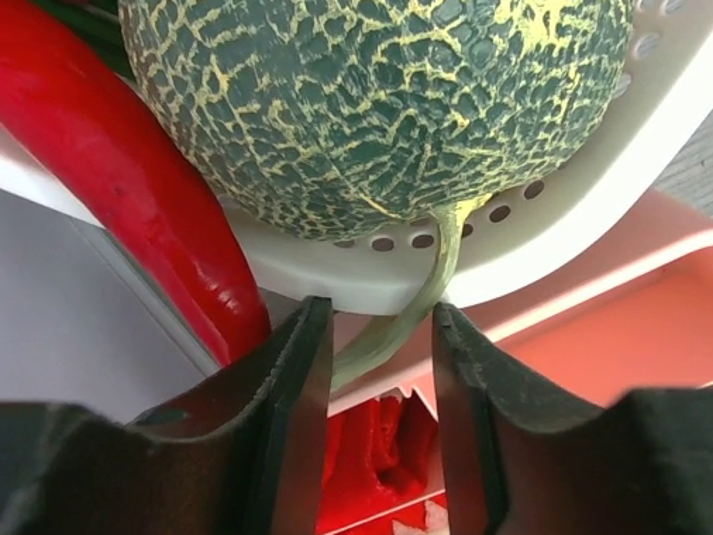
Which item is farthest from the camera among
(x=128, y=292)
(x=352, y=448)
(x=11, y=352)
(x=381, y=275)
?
(x=128, y=292)

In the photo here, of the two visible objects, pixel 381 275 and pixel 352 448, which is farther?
pixel 352 448

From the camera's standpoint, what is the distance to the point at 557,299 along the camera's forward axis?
0.498 feet

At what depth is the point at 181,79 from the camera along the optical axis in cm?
10.4

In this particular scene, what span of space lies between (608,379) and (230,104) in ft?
0.576

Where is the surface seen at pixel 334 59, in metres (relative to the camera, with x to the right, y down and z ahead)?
(-0.004, -0.034, 0.089)

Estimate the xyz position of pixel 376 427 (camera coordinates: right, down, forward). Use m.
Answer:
(0.007, 0.056, 0.198)

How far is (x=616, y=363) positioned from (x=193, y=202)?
171mm

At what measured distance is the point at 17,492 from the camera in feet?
0.107

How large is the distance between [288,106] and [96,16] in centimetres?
12.6

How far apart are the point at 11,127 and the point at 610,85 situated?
0.134 m

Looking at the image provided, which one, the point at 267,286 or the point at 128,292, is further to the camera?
the point at 128,292

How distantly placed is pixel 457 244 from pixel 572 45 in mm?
56

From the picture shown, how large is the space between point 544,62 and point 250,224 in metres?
0.086

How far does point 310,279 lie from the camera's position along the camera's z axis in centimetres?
14.8

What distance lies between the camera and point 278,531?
0.252 ft

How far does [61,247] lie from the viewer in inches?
11.14

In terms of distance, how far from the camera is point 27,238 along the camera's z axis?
0.267m

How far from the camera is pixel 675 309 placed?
21.5cm

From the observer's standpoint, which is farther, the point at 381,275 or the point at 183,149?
the point at 381,275

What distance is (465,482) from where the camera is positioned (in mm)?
84

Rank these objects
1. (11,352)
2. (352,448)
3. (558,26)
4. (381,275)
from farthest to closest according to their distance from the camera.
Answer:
1. (11,352)
2. (352,448)
3. (381,275)
4. (558,26)

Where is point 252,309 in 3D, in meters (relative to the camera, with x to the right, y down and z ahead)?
(-0.025, 0.010, 0.136)
